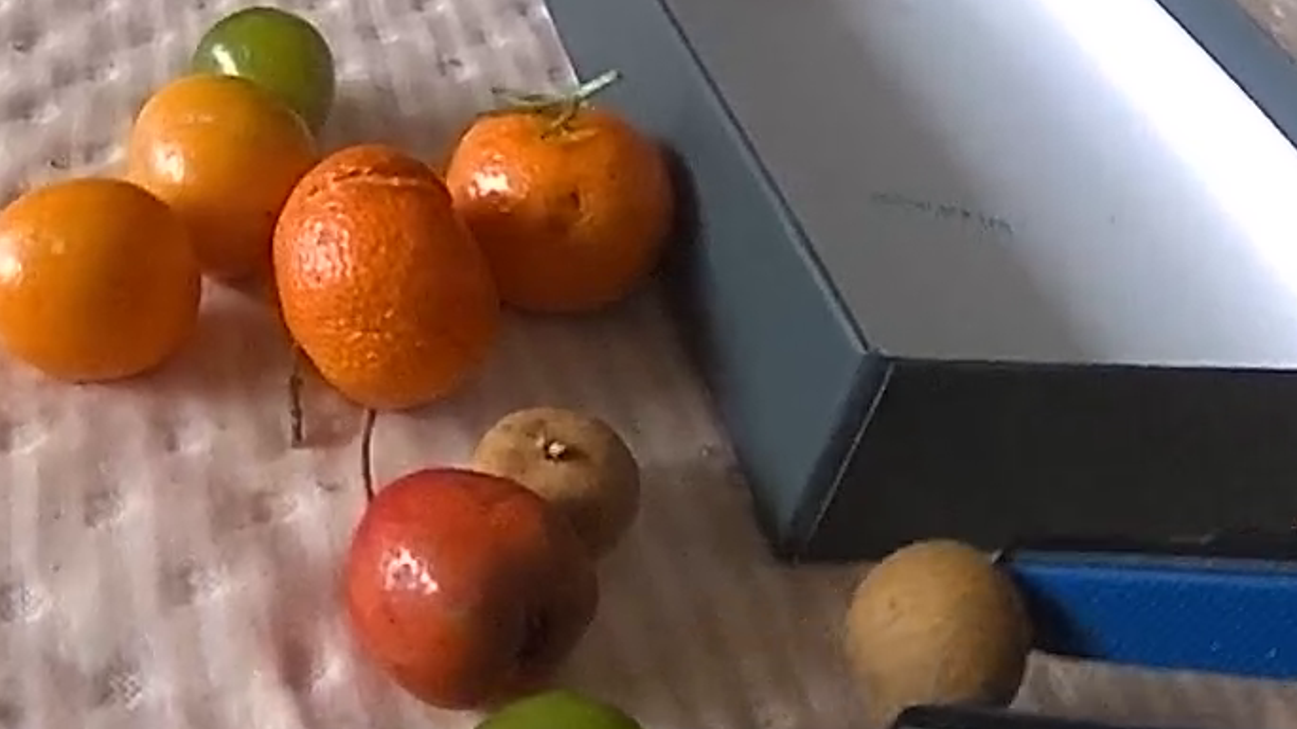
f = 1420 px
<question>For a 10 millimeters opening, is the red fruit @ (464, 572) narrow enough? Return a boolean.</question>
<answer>false</answer>
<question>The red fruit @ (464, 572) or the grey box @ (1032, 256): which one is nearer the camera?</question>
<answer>the red fruit</answer>
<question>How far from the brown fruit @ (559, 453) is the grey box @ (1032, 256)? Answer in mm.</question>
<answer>around 142 millimeters</answer>
